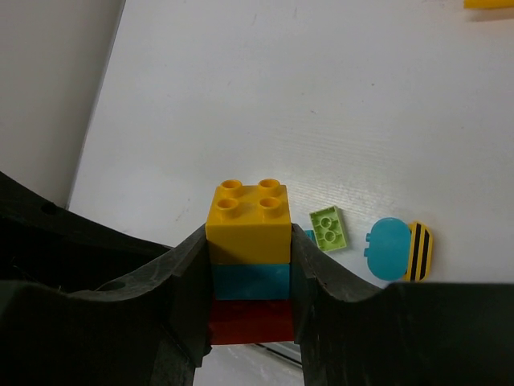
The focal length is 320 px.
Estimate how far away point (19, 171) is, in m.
0.56
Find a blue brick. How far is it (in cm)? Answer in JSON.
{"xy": [249, 281], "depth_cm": 12.7}
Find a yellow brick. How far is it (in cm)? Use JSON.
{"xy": [249, 220], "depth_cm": 11.7}
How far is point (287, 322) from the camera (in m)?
0.12
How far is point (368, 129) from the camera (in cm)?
37.0
